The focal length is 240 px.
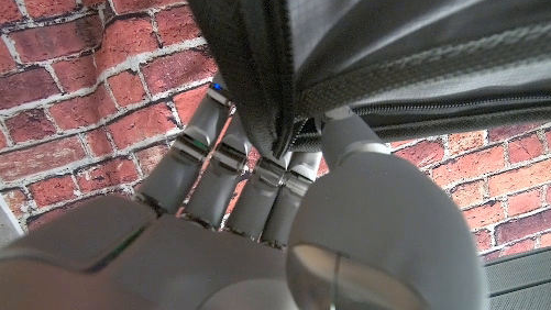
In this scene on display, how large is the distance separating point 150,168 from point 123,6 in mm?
289

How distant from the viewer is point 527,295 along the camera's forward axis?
1347 mm

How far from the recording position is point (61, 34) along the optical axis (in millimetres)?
507

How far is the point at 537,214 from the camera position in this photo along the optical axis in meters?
0.669

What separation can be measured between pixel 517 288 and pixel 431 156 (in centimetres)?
142.7

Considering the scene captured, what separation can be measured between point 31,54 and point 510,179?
3.759ft

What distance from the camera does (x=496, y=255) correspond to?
2.250ft

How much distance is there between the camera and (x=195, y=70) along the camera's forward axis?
0.489 metres

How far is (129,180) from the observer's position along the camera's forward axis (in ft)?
1.819

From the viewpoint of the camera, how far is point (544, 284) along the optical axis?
138.0cm

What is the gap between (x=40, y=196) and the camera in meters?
0.554

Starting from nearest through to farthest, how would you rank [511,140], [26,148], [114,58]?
[114,58] < [26,148] < [511,140]

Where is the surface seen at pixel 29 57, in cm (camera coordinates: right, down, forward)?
(-50.7, -18.3, 50.2)

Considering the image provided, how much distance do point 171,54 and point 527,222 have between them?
0.968 meters

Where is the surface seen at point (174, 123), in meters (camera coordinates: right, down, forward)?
(-0.205, -0.057, 0.492)

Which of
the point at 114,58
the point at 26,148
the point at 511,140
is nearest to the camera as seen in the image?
the point at 114,58

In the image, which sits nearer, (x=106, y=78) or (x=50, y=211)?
(x=106, y=78)

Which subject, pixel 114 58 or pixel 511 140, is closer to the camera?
pixel 114 58

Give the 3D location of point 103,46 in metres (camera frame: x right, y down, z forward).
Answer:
(-0.334, -0.193, 0.480)

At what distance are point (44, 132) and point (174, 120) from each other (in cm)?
31.7

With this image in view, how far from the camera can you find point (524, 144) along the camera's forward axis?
0.634 meters

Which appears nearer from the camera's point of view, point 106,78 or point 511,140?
point 106,78

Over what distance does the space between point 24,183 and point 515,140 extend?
1179 millimetres
